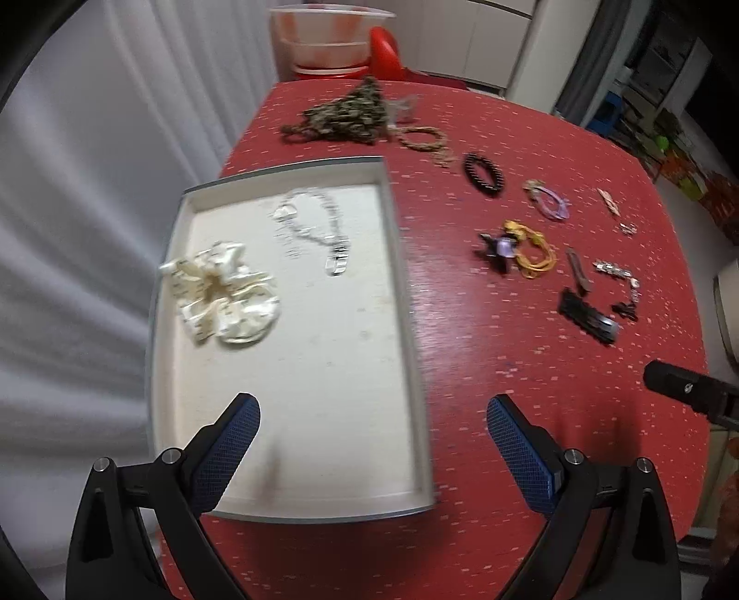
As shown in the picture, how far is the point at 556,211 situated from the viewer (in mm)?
270

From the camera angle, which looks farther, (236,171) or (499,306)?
(236,171)

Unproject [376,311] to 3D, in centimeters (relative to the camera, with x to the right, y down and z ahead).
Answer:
(0.3, -0.3, 22.5)

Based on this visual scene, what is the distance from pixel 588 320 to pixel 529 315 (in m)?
0.072

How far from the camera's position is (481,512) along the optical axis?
177 millimetres

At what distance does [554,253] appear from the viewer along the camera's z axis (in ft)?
0.827

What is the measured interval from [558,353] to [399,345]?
0.491 feet

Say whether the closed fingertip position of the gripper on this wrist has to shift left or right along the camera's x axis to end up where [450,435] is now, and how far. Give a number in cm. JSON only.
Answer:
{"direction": "right", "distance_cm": 5.9}

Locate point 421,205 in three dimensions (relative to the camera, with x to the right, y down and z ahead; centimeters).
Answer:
(4.8, -10.7, 26.3)

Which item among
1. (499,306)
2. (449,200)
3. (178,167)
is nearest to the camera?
(499,306)

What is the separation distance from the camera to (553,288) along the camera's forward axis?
0.783 feet

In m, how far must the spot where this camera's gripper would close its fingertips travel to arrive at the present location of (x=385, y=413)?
0.080

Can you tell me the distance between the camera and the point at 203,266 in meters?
0.192

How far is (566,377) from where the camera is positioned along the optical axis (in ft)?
0.695

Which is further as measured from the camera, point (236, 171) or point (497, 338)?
point (236, 171)

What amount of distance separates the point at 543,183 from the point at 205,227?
15.63 inches

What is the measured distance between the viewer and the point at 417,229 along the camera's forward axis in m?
0.254

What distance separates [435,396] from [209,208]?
0.950 ft

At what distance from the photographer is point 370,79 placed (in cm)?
27.9

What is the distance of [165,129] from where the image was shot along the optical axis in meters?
0.302

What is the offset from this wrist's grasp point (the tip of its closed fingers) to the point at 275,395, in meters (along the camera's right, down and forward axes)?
(-0.073, 0.026, 0.071)

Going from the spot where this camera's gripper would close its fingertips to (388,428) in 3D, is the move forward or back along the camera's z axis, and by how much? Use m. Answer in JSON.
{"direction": "forward", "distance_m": 0.067}

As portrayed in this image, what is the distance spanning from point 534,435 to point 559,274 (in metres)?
0.230

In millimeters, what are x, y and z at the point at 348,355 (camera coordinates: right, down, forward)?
(-18, 31, 213)

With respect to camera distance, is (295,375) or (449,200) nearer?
(295,375)

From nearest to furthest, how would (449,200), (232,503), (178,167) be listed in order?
(232,503)
(449,200)
(178,167)

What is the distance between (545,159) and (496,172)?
4.71 inches
